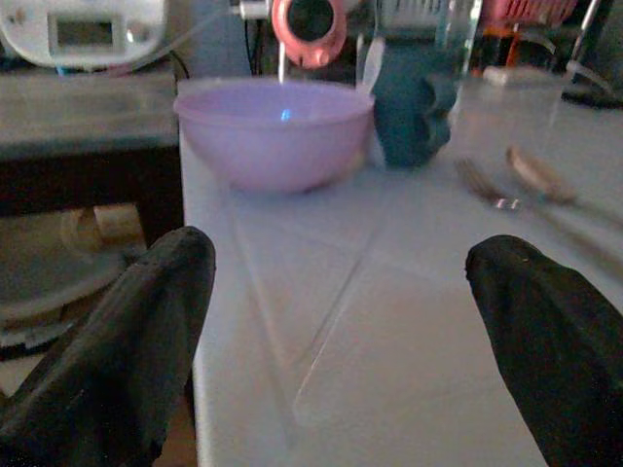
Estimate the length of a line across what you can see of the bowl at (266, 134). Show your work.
Physical span ≈ 12.4 cm
Edges: (181, 130), (364, 140)
Apparent span = √((364 - 181)² + (140 - 130)²) = 183 px
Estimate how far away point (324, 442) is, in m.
0.127
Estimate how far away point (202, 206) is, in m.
0.274
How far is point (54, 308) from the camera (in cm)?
81.5
